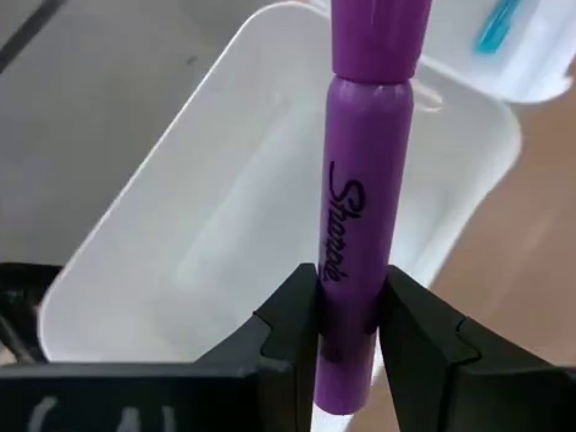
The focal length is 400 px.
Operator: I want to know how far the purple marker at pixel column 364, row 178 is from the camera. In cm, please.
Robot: ~7.7 centimetres
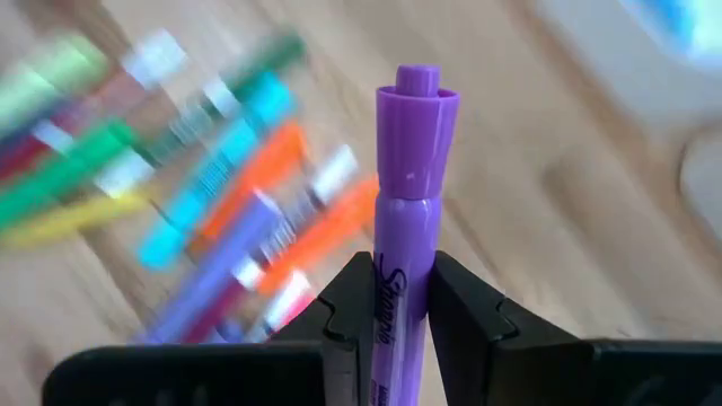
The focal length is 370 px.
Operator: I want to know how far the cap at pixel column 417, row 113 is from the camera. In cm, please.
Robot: ~7.5 centimetres
